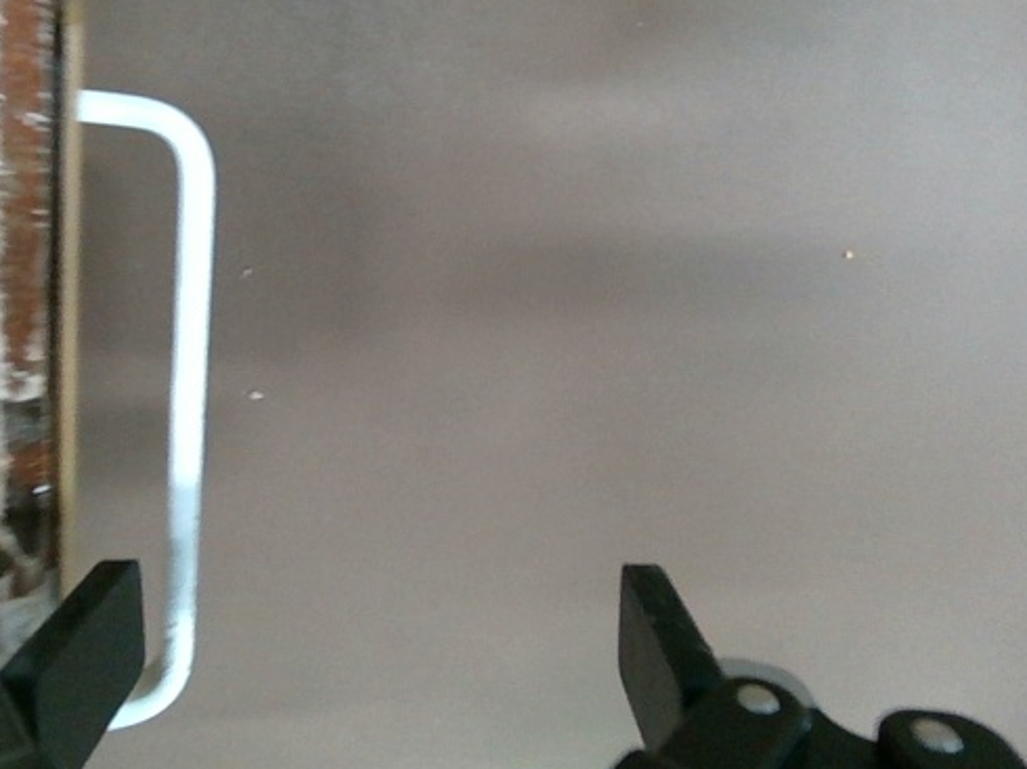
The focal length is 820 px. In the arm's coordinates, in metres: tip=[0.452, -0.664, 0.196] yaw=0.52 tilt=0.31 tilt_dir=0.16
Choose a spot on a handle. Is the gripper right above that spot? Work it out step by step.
Handle: pixel (164, 675)
Where the gripper would land: (275, 361)
Offset right in the picture ≈ -0.059 m
Offset up in the picture ≈ -0.146 m
Picture right, in the arm's axes = (cos(yaw), sin(yaw)) = (cos(0.52), sin(0.52)) = (0.868, 0.497)
Picture up, in the arm's axes = (-sin(yaw), cos(yaw)) = (-0.497, 0.868)
Move = offset right * picture right + offset up * picture up = -0.059 * (0.868, 0.497) + (-0.146) * (-0.497, 0.868) = (0.021, -0.156) m
New position = tip + move = (0.452, -0.664) + (0.021, -0.156) = (0.473, -0.820) m
Length of the move = sqrt(0.021^2 + (-0.156)^2) = 0.157 m
Lined up (within 0.02 m)? 0.157 >= 0.02, so no
